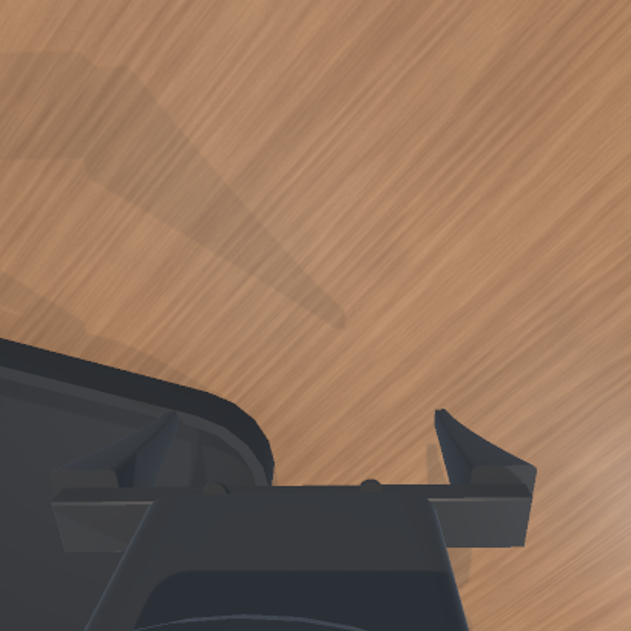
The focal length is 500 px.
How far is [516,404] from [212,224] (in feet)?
0.401

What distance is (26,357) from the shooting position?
16.7 centimetres

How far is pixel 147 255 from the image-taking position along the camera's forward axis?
0.540ft

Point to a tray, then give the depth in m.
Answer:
(0,511), 0.192 m

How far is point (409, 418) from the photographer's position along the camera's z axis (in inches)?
7.08

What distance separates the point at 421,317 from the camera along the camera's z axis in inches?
6.63

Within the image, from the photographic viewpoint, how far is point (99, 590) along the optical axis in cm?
20.2

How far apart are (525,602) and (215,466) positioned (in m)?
0.148

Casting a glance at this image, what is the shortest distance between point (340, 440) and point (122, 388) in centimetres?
7.7

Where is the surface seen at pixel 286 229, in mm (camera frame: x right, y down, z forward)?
(-9, -27, 161)

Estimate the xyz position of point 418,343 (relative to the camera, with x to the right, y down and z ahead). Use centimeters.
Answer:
(3.6, 1.0, 17.1)

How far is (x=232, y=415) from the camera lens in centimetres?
17.2

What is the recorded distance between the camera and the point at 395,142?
0.153 metres

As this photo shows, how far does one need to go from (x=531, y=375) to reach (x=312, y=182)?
0.100m

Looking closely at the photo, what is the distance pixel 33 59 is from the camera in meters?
0.150
